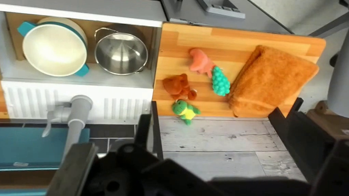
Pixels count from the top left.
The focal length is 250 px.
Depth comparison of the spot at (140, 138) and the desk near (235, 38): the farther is the desk near (235, 38).
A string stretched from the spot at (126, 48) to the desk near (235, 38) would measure 0.252 m.
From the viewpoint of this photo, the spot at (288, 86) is 0.601 m away.
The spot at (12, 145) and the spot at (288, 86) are 0.626 m apart.
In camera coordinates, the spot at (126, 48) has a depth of 0.592 m.
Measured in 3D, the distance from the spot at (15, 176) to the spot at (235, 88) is 0.495 m.
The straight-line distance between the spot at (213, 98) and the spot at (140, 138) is 0.518 m.
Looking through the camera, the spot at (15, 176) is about 0.492 m away.
